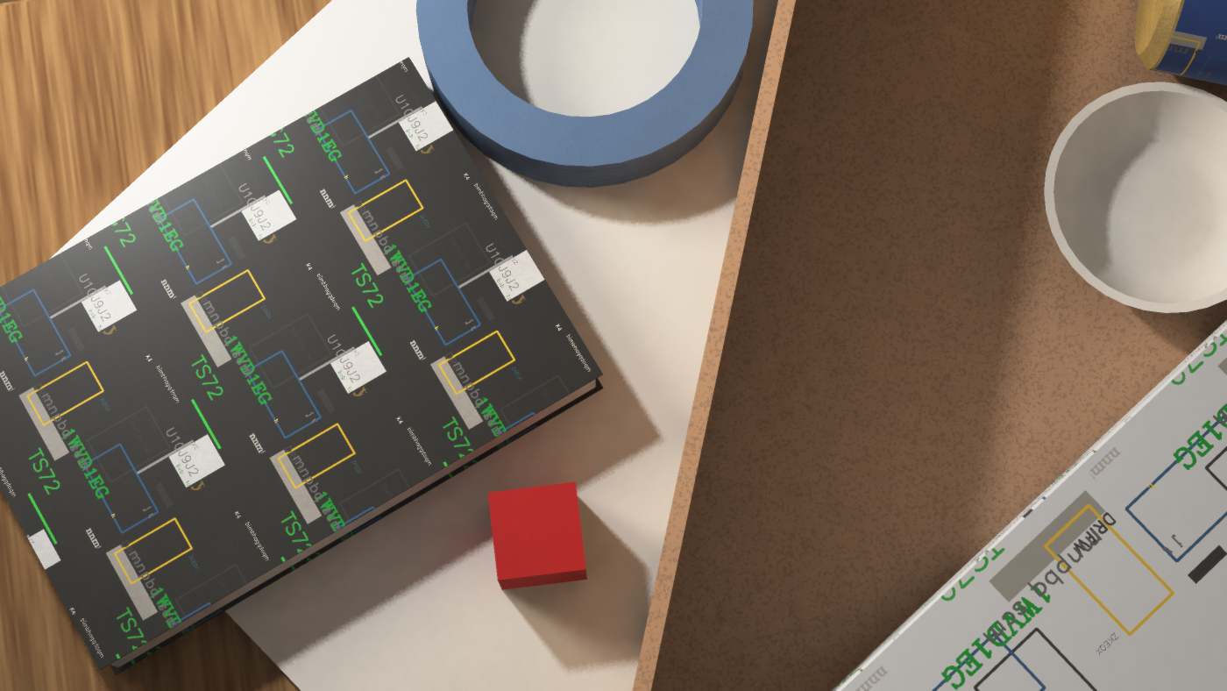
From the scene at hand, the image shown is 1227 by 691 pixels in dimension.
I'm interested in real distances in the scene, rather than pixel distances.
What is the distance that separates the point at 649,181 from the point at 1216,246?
0.604 ft

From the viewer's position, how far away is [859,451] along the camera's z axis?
2.350 feet

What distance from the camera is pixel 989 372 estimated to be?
2.368ft

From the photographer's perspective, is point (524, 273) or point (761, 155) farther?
point (524, 273)

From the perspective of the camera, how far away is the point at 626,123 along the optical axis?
71.8 cm

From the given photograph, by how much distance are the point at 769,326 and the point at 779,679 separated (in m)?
0.112

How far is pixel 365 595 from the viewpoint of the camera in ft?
2.328

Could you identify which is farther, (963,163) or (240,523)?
(963,163)

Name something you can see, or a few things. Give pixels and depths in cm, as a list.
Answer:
- bowl (1145,196): 73.0 cm
- book (270,365): 70.2 cm

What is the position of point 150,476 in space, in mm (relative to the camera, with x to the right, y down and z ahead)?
(-143, 40, 695)

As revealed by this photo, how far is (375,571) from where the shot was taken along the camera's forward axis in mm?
711

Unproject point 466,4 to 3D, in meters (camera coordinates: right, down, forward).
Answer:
(-0.047, -0.110, 0.726)

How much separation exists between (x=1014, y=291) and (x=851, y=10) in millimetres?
108

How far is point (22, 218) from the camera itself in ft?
2.425

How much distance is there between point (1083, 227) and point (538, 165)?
17.7cm

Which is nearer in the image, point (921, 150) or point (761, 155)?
point (761, 155)

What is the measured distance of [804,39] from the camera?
746 mm

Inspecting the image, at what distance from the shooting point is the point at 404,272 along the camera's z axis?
27.90 inches
